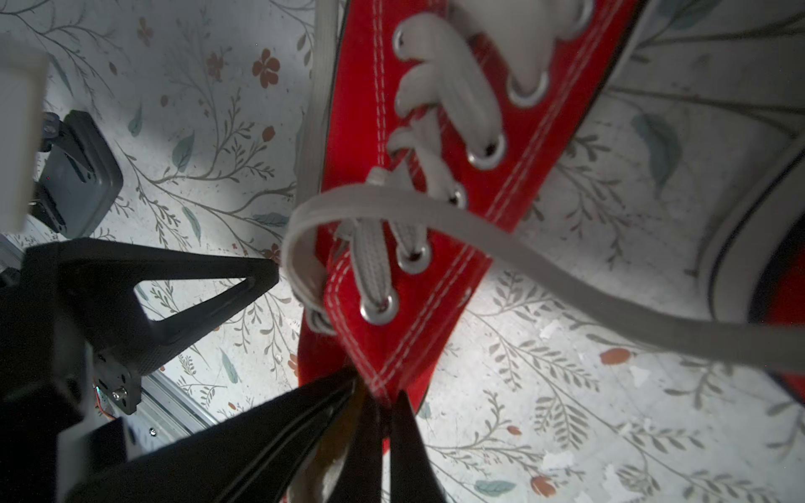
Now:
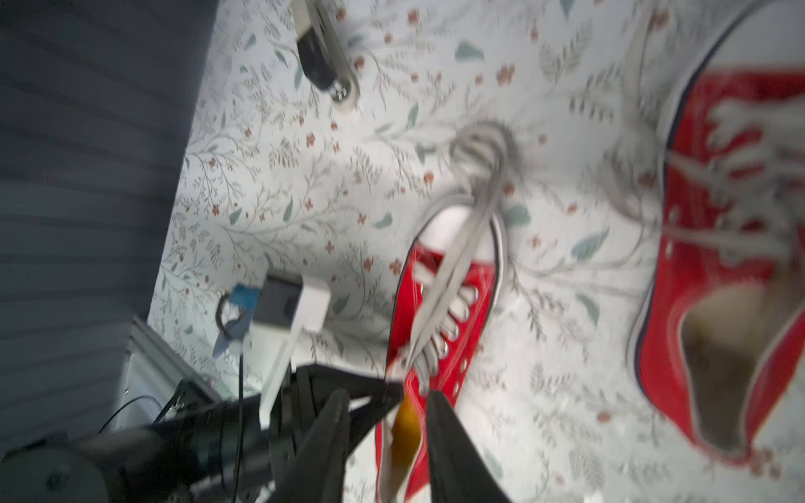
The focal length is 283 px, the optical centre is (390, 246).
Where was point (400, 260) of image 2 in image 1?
[269, 48]
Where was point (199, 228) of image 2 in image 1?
out of view
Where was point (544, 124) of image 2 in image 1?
out of view
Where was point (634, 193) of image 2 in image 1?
out of view
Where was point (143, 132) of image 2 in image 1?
out of view
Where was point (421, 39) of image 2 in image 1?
out of view
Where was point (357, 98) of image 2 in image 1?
out of view
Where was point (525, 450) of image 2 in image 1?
[470, 387]
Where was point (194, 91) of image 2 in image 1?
out of view
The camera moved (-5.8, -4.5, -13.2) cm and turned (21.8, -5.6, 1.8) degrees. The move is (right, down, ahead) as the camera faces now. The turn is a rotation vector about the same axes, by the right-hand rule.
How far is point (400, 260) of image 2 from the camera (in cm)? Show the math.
Match in image 1: (269, 48)
Lens distortion: small, but non-square pixels can throw off triangulation
Estimated depth ≈ 30.2 cm
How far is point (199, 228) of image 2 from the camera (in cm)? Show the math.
Match in image 1: out of view, so can't triangulate
Estimated depth ≈ 47.1 cm
